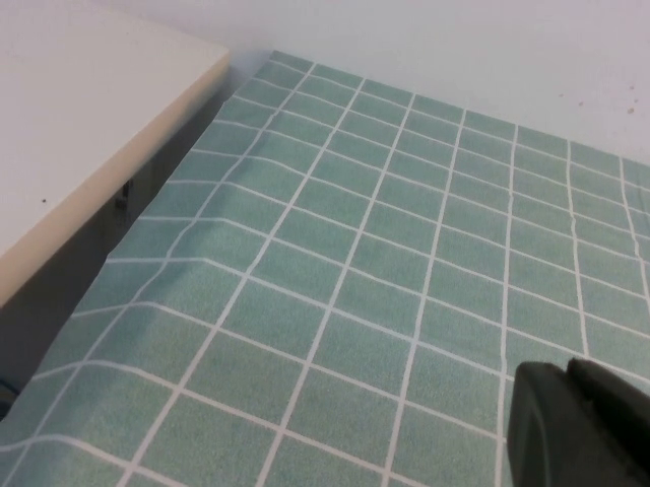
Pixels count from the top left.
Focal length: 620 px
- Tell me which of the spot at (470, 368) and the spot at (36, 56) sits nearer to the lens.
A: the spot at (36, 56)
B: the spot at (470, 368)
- B
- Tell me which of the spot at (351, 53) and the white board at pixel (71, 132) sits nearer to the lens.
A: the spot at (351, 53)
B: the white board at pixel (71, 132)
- B
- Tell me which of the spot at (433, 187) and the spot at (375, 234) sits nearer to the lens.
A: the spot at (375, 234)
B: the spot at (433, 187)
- A
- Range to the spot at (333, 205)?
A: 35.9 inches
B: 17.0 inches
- B
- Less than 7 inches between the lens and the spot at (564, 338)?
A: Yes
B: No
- B
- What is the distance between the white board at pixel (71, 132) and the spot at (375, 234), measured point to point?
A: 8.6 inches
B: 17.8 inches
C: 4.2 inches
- A
